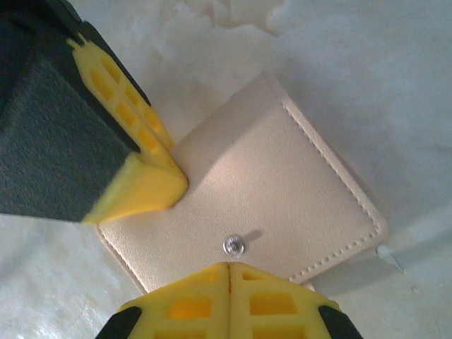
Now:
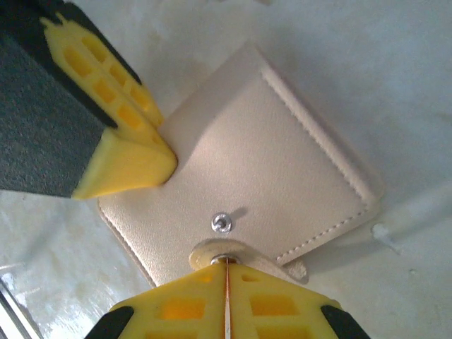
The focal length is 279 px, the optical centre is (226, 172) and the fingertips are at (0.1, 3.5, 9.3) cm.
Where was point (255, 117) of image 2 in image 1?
[273, 143]
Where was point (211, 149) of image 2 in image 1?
[227, 173]
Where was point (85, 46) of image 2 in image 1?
[104, 67]
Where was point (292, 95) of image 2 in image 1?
[309, 125]
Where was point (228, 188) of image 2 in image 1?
[242, 211]
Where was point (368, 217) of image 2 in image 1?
[378, 239]
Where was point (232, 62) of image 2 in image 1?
[250, 90]
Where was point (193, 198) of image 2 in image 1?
[204, 221]
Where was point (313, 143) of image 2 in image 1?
[329, 169]
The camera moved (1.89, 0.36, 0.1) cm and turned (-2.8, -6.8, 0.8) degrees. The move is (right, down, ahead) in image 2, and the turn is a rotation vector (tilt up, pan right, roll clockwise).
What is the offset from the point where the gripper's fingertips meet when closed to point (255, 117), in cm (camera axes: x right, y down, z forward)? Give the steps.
In image 1: (273, 143)
Lens distortion: small
Without the rotation = (273, 143) rotated by (2.8, 6.8, -0.8) degrees = (308, 127)
Disparity in x = 308 - 255 = 53 px
Pixels from centre = 308 - 226 = 82 px
Depth = (focal length · move right - pixels from centre · move ahead) / disparity = (279 · 1.89 - 82 · 0.1) / 53 = (527.31 - 8.2) / 53 = 519.11 / 53 = 9.8 cm
Right of the camera = (x - centre x) · depth / focal length = (255 - 226) · 9.8 / 279 = 1.0 cm
Down from the camera = (y - centre y) · depth / focal length = (117 - 172) · 9.8 / 279 = -1.9 cm
Offset = (right, down, depth) - fingertips = (1.0, -1.9, 9.8) - (0.1, 3.5, 9.3) = (0.9, -5.4, 0.5) cm
Between the fingers? no
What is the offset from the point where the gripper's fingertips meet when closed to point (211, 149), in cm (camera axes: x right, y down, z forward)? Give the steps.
In image 1: (227, 173)
Lens distortion: small
Without the rotation = (227, 173) rotated by (2.8, 6.8, -0.8) degrees = (260, 159)
Disparity in x = 260 - 211 = 49 px
Pixels from centre = 260 - 226 = 34 px
Depth = (focal length · move right - pixels from centre · move ahead) / disparity = (279 · 1.89 - 34 · 0.1) / 49 = (527.31 - 3.4) / 49 = 523.91 / 49 = 10.7 cm
Right of the camera = (x - centre x) · depth / focal length = (211 - 226) · 10.7 / 279 = -0.6 cm
Down from the camera = (y - centre y) · depth / focal length = (149 - 172) · 10.7 / 279 = -0.9 cm
Offset = (right, down, depth) - fingertips = (-0.6, -0.9, 10.7) - (0.1, 3.5, 9.3) = (-0.7, -4.4, 1.4) cm
Between the fingers? no
